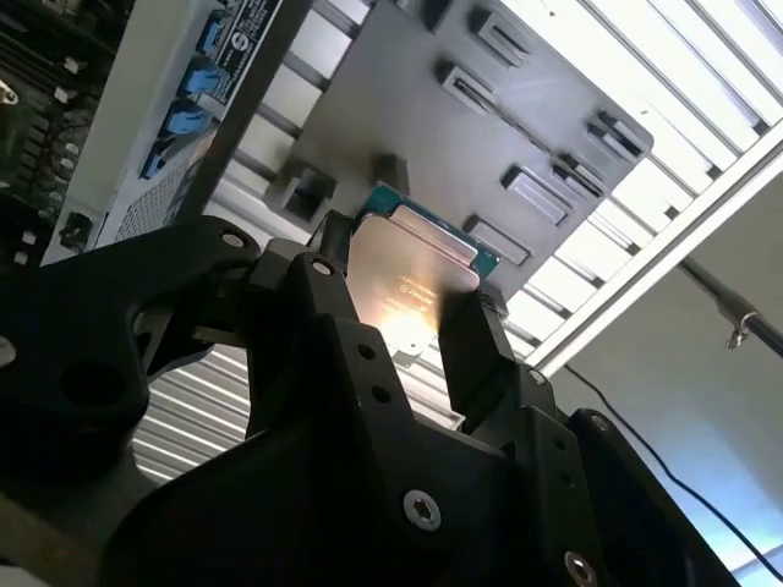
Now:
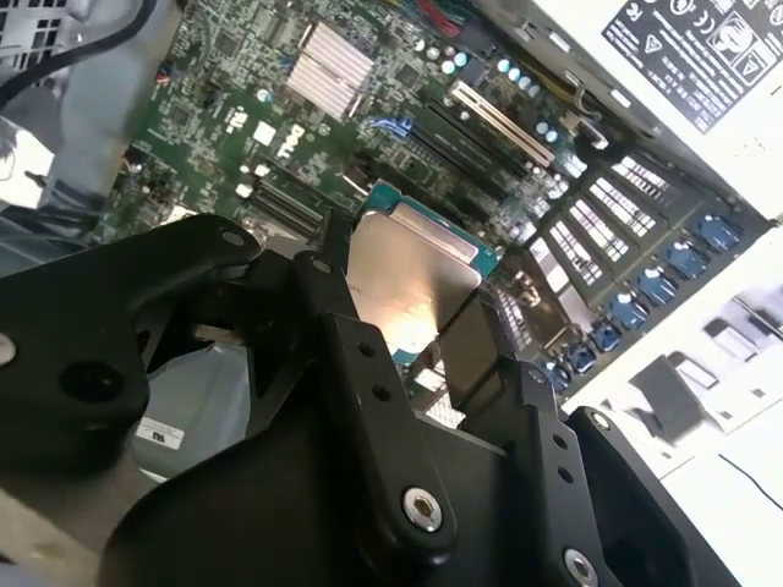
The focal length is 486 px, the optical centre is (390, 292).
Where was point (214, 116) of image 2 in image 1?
out of view
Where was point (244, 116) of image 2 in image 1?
out of view
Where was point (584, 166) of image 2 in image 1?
out of view
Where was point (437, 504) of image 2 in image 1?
on the gripper
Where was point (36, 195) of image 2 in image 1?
out of view
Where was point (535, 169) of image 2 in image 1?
out of view
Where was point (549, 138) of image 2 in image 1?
out of view
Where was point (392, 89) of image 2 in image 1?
out of view
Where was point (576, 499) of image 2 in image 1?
on the gripper
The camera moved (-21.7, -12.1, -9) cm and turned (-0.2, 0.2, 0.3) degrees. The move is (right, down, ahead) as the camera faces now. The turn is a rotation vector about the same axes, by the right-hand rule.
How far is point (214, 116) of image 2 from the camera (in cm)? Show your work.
Same point in image 1: out of view, so can't triangulate
Depth by eye ≈ 33.4 cm
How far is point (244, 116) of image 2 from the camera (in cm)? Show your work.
Same point in image 1: out of view, so can't triangulate
Depth by eye ≈ 33.4 cm
